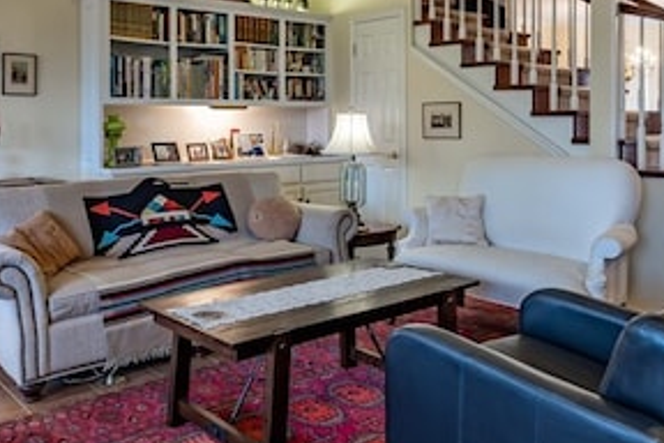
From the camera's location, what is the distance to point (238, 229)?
13.5 ft

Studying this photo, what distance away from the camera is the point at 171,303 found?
267 centimetres

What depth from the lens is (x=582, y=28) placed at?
6.56 m

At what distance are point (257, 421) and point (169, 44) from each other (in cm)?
304

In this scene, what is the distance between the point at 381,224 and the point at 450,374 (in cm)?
314

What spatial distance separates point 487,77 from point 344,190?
129 cm

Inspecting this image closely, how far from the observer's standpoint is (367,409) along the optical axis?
9.49ft

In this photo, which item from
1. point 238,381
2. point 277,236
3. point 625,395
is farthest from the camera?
point 277,236

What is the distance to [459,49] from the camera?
4.77 meters

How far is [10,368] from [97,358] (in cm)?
38

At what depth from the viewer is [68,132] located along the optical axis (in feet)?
14.9

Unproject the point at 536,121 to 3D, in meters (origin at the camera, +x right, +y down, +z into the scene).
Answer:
(1.35, -0.69, 4.44)

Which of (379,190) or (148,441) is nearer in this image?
(148,441)

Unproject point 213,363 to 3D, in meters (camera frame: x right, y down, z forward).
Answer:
(-0.59, 0.67, 3.36)

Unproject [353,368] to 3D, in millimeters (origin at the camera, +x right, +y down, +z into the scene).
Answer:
(94, 678, 3339)

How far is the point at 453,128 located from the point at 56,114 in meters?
2.86

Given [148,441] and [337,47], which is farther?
[337,47]

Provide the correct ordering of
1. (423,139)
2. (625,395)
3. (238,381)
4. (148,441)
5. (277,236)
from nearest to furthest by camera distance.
(625,395) → (148,441) → (238,381) → (277,236) → (423,139)

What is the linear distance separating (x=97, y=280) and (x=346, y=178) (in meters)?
2.10

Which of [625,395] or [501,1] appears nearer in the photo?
[625,395]

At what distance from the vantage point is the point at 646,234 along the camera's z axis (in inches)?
159

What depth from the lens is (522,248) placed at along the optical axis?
399 centimetres

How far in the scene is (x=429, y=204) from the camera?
4.18 metres
